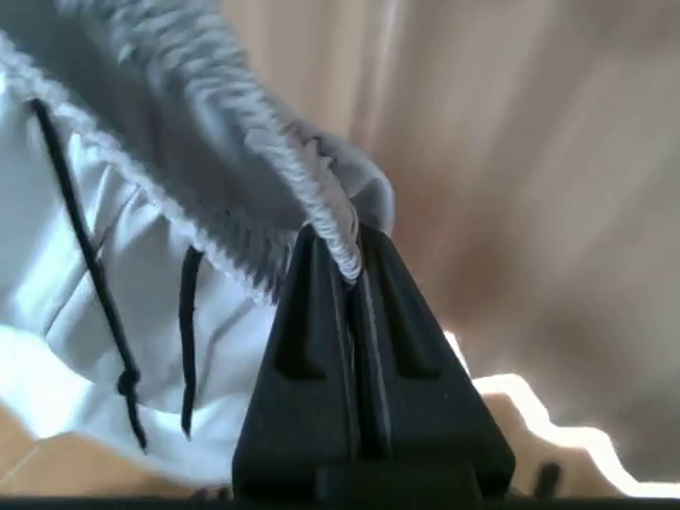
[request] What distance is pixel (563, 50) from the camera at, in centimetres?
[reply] Somewhere near 48.6 centimetres.
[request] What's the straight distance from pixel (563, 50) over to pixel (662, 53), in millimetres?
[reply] 86 millimetres
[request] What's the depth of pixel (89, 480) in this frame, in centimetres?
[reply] 87.2 centimetres from the camera.
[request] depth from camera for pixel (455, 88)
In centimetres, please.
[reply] Estimated at 57.0 centimetres.
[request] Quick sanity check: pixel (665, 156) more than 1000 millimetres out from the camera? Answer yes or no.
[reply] no
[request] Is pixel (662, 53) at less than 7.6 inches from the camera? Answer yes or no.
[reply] no
